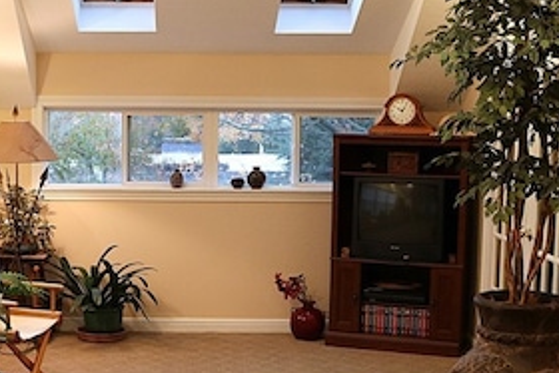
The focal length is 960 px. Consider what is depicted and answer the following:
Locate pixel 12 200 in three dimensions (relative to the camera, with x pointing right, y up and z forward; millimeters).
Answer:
(-1856, -95, 6523)

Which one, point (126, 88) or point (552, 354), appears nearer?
point (552, 354)

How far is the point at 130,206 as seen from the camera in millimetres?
6981

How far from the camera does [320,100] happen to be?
706 centimetres

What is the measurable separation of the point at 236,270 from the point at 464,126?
298 centimetres

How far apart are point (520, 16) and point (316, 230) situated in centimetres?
325

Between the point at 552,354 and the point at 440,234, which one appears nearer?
the point at 552,354

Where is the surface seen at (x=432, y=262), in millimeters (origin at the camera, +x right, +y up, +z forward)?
(1021, -515, 6570)

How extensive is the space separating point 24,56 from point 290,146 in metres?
2.08

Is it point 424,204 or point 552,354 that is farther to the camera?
point 424,204

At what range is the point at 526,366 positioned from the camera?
4.28 metres

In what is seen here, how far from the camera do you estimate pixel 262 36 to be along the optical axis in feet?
22.1

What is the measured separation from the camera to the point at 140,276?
6962 millimetres

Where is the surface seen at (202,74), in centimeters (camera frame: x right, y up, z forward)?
(-56, 81, 698)

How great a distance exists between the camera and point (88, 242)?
6939 mm

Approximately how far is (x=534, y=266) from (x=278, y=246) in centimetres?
289

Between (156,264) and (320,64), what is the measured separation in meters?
1.88

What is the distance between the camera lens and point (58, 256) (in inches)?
271

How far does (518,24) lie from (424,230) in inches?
104

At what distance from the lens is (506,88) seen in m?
4.16

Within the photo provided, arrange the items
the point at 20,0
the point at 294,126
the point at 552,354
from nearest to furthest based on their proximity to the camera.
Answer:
1. the point at 552,354
2. the point at 20,0
3. the point at 294,126

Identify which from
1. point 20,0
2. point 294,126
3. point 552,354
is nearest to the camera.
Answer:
point 552,354

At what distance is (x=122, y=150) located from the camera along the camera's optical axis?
7073 mm
